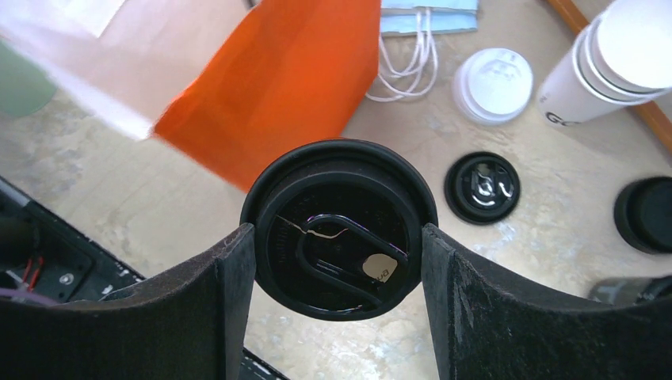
Looking at this photo, what's the depth of the spot at x=524, y=143? A rough figure will do. Tell me briefly.
Roughly 42 cm from the viewpoint.
distance from camera to the spot at x=290, y=157? A rough figure will do. Tell me briefly.
The spot at x=290, y=157 sits about 14 cm away.
Determine whether the spot at x=277, y=166 or the spot at x=651, y=95 is closer to the camera. Tell me briefly.
It looks like the spot at x=277, y=166 is nearer.
